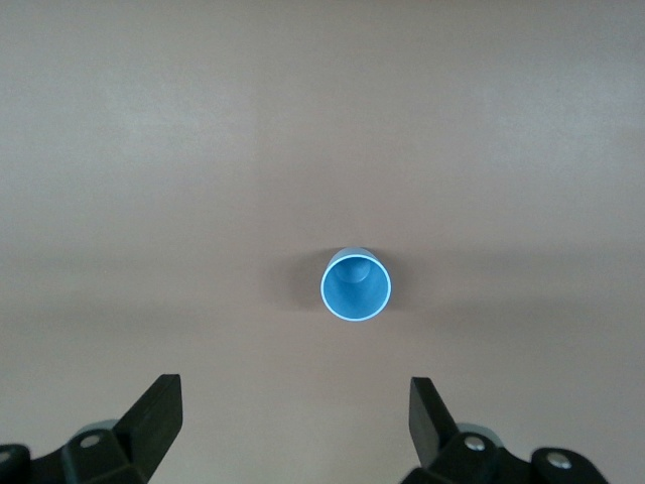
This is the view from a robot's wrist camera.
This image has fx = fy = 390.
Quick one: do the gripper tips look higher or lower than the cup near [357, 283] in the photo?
The gripper tips are lower in the photo.
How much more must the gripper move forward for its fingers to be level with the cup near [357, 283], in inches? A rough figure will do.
That'd be 14 inches.
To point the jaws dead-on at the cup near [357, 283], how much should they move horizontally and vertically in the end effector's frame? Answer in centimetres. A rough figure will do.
Go 6 centimetres to the right and 4 centimetres down.
